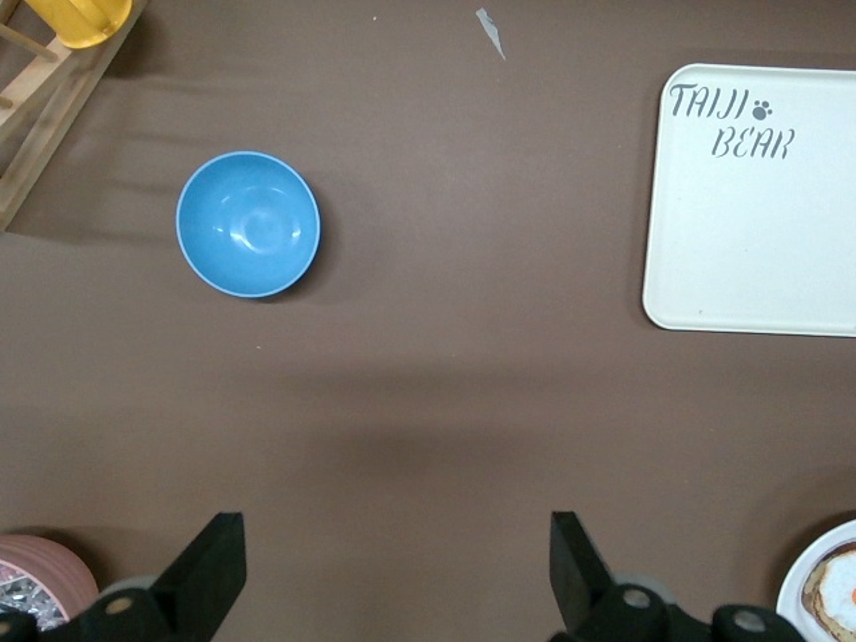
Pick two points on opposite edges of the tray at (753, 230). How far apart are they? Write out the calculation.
Actual span ≈ 26.8 cm
Opposite edges: (748, 331), (759, 67)
Span in the image = sqrt((759 - 748)^2 + (331 - 67)^2) = 264 px
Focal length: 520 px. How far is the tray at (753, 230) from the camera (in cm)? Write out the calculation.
Depth = focal length * actual span / span in the image = 520 * 26.8 / 264 = 52.8 cm
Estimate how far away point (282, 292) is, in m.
0.544
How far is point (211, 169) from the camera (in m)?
0.477
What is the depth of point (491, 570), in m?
0.585
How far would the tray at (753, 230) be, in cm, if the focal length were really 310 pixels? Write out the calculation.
Depth = focal length * actual span / span in the image = 310 * 26.8 / 264 = 31.5 cm
